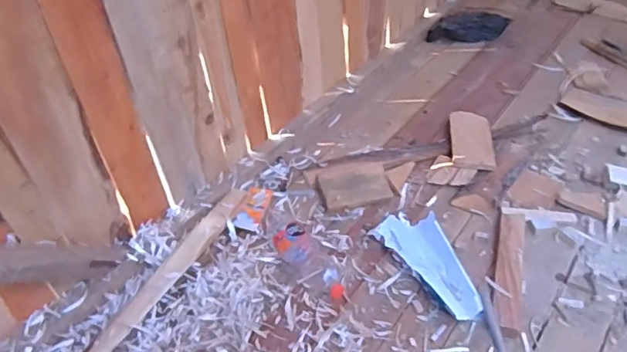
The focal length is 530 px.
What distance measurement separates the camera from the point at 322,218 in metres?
1.123

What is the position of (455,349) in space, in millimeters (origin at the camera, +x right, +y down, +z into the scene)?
(238, 291, 898)

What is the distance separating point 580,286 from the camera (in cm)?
99.4

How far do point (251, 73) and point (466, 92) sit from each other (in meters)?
0.645

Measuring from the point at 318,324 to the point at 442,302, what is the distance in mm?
224

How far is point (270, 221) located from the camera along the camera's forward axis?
1.096 m

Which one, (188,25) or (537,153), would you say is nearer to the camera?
(188,25)

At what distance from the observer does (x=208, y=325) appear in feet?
3.027

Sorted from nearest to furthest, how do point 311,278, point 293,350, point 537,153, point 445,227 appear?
1. point 293,350
2. point 311,278
3. point 445,227
4. point 537,153

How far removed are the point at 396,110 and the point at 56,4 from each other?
89.1 cm

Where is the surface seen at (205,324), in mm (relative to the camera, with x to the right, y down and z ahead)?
(-187, 257, 923)

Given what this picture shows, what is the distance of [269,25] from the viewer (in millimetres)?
1115

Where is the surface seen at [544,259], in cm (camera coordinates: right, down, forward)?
(44.9, 16.3, 103.8)

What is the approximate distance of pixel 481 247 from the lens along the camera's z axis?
1060 millimetres

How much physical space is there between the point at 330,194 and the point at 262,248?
0.194 metres

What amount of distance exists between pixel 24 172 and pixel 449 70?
1.179m

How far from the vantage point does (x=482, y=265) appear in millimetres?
1033

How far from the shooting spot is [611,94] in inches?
56.40

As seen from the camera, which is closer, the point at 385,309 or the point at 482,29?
the point at 385,309

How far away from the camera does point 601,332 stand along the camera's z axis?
92.5 cm

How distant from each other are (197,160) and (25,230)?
1.186 feet

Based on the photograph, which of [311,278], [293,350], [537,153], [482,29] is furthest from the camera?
[482,29]

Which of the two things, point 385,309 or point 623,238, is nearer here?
point 385,309
